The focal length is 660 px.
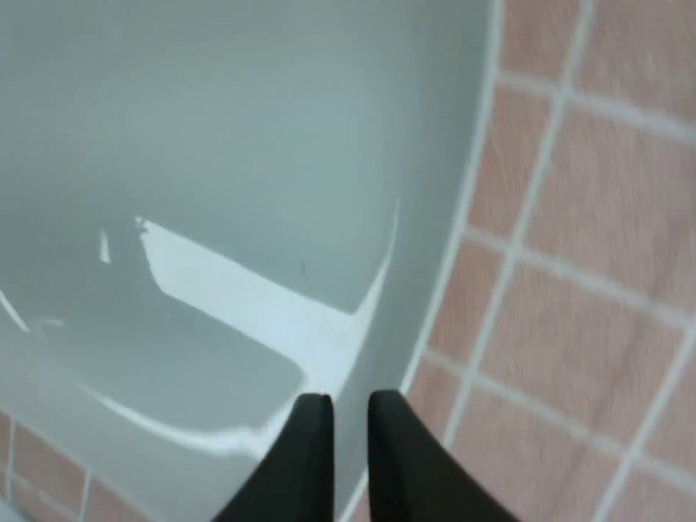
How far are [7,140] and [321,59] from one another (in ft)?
0.447

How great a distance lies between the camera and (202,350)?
0.775ft

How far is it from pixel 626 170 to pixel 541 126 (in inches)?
0.95

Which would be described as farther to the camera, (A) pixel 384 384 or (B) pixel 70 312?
(B) pixel 70 312

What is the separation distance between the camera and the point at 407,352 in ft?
0.642

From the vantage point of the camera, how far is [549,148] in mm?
179

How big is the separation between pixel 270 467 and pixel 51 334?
0.696 feet

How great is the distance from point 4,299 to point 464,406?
0.641 ft

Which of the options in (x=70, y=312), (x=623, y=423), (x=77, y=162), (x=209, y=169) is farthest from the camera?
(x=70, y=312)

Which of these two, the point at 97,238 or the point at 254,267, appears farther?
the point at 97,238

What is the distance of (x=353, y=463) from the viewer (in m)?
0.215

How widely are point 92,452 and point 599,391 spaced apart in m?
0.206

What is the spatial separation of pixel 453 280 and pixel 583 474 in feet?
0.228

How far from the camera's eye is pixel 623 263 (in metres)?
0.179

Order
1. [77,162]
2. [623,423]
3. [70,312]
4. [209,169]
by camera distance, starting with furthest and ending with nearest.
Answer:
[70,312], [77,162], [209,169], [623,423]

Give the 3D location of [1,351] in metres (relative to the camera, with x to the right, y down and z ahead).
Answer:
(-0.153, 0.040, 0.284)

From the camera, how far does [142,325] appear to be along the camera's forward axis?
245 millimetres

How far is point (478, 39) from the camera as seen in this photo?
0.176 metres

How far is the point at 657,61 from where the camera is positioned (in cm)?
16.4

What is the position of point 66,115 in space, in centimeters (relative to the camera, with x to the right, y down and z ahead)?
(-10.0, -5.2, 23.2)

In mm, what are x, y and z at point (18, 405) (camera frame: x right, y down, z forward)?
(-148, 65, 290)

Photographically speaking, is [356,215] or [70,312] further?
[70,312]

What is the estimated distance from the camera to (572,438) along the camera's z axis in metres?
0.198
